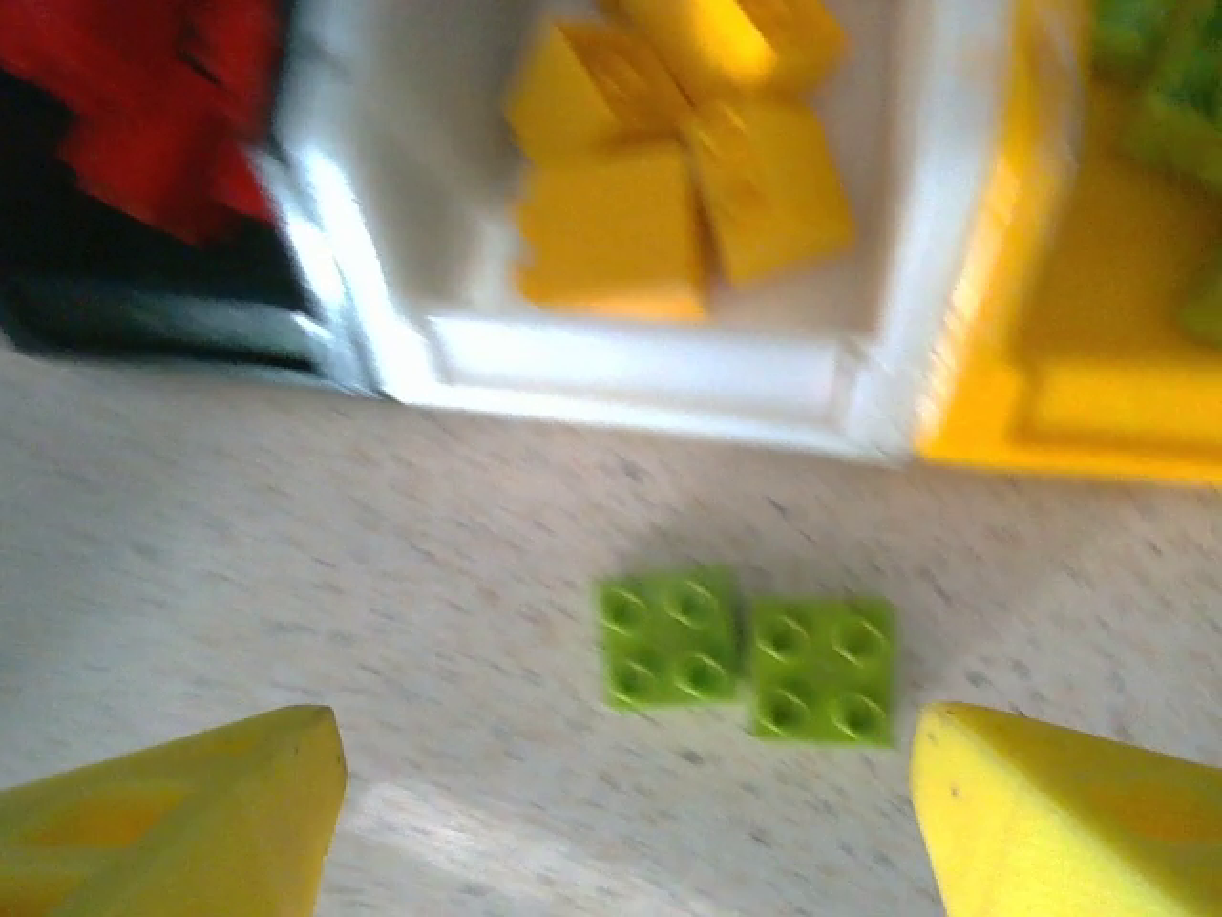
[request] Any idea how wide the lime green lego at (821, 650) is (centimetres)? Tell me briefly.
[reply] Close to 3.0 centimetres.
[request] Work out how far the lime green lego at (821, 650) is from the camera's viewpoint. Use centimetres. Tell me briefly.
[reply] Around 16.3 centimetres.
